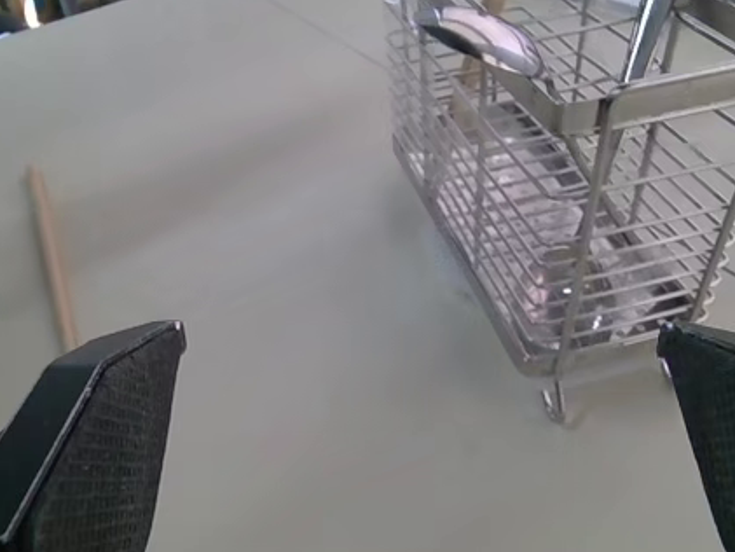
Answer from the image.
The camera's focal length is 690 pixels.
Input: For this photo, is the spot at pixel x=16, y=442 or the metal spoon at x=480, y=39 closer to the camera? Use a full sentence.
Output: Looking at the spot at pixel x=16, y=442 and the metal spoon at x=480, y=39, the camera sits closer to the spot at pixel x=16, y=442.
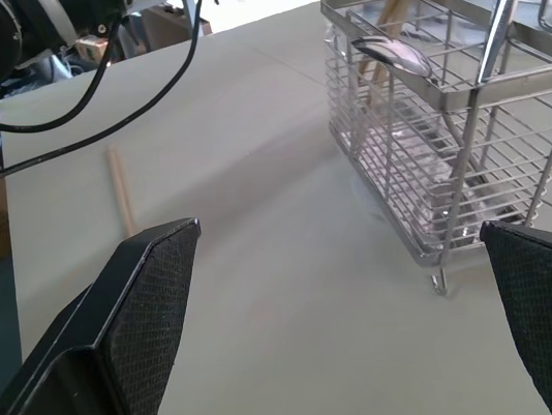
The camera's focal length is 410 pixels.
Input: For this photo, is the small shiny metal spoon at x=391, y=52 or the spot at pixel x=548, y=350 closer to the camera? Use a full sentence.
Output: Looking at the small shiny metal spoon at x=391, y=52 and the spot at pixel x=548, y=350, the camera sits closer to the spot at pixel x=548, y=350.
